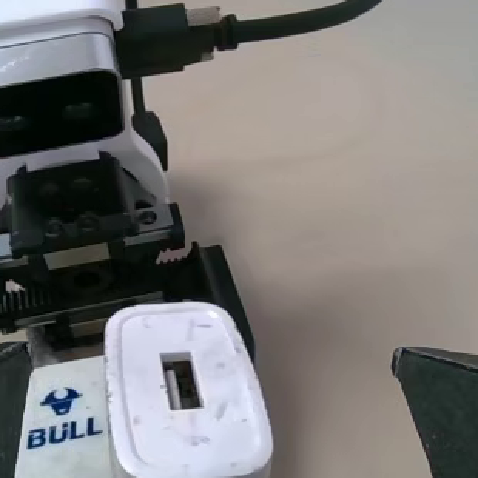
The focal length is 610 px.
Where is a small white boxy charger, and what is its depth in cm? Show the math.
Location: (191, 434)
Edges: (114, 473), (268, 464)
Size in the image = √((268 − 114)² + (473 − 464)²) = 154 px
Real size ≈ 2.7 cm
Depth = focal length × real size / size in the image = 610 × 2.7 / 154 = 10.7 cm
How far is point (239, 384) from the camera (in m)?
0.118
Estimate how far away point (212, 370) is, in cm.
12.0
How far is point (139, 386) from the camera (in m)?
0.117
